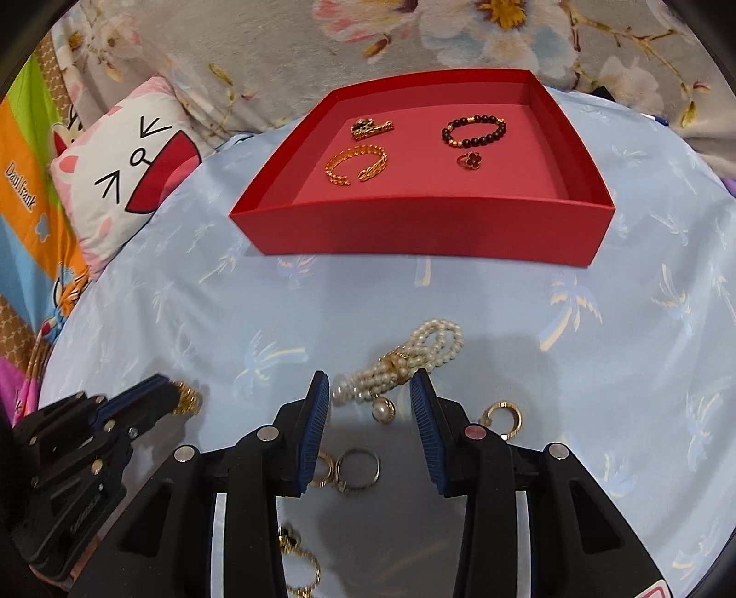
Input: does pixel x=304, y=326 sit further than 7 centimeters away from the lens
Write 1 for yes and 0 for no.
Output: 1
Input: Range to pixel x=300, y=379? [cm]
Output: 14.6 centimeters
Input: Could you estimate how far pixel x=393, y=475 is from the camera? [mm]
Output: 107 millimeters
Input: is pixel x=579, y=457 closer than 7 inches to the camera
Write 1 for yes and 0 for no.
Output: 1
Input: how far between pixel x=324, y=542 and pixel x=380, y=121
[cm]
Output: 37.8 centimeters
